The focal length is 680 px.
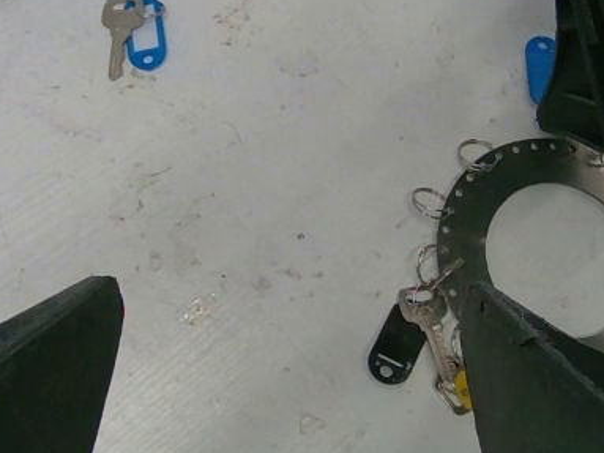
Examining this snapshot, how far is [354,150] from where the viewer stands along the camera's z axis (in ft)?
1.24

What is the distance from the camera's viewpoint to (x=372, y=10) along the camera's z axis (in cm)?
40.8

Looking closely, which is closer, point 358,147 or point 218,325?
point 218,325

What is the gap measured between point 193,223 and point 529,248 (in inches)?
7.13

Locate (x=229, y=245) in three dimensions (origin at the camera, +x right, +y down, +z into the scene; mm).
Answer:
(-38, 10, 357)

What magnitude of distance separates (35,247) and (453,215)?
0.22 m

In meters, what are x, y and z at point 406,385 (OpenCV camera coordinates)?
(0.052, 0.080, 0.343)

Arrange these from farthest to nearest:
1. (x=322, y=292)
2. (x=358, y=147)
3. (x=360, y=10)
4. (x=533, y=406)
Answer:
(x=360, y=10), (x=358, y=147), (x=322, y=292), (x=533, y=406)

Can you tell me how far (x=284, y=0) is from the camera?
0.41m

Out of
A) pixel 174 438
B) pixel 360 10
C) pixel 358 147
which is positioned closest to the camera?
pixel 174 438

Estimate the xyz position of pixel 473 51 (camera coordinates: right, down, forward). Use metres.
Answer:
(0.103, -0.105, 0.405)

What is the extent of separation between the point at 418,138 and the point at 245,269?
12.3 cm

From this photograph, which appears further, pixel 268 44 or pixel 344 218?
pixel 268 44

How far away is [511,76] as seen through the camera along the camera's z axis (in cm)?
40.1

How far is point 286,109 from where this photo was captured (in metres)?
0.38

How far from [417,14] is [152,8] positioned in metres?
0.16

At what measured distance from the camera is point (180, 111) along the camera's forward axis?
378 mm

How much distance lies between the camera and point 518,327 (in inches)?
4.34

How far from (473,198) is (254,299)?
132 mm

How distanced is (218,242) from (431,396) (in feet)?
0.44

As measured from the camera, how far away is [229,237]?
35.9cm

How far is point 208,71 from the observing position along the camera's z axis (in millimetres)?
387

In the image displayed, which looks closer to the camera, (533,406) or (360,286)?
(533,406)
